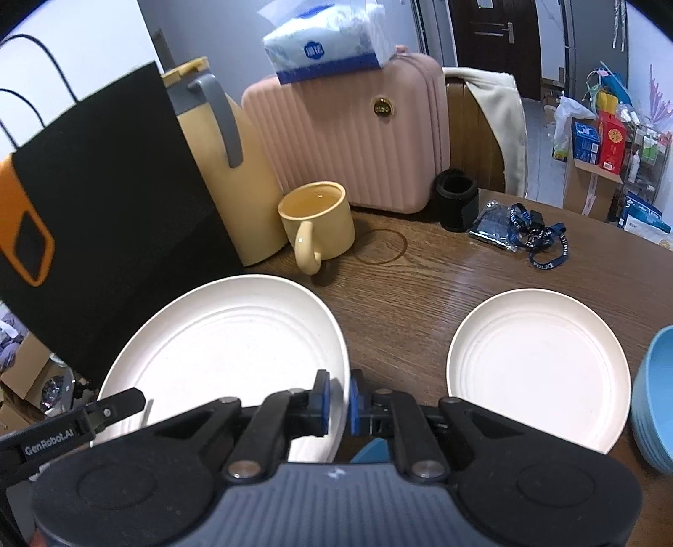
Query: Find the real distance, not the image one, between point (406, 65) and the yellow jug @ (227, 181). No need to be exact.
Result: approx 0.27 m
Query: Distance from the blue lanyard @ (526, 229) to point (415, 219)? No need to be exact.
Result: Approximately 0.17 m.
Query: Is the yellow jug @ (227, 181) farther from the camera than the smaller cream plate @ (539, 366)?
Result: Yes.
